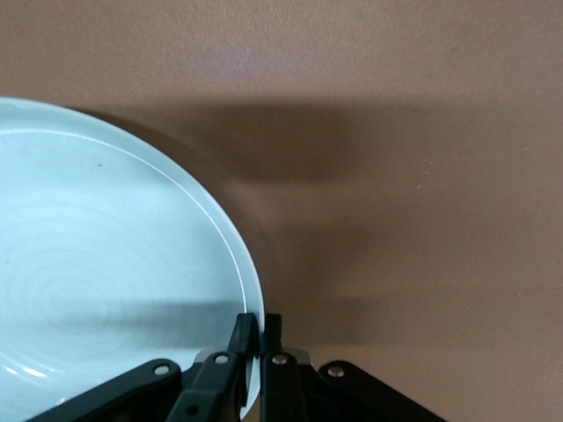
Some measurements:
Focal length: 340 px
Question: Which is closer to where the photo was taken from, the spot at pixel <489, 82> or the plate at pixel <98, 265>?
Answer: spot at pixel <489, 82>

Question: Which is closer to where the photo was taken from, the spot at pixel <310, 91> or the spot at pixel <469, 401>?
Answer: spot at pixel <310, 91>

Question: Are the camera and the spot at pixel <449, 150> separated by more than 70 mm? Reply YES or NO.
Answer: YES

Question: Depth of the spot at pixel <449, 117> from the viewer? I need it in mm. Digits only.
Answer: 131

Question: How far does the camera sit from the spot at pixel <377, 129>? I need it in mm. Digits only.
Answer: 132

